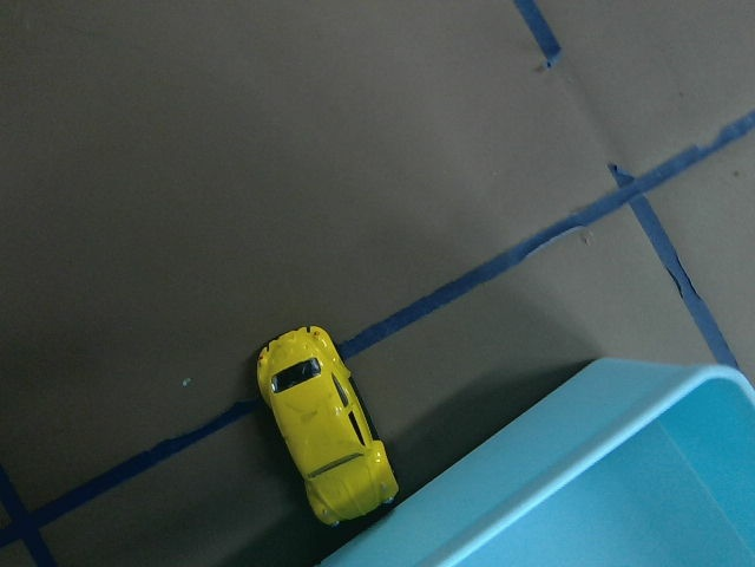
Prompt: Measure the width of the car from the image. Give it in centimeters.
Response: ~4.2 cm

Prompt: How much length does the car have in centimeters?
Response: ~10.1 cm

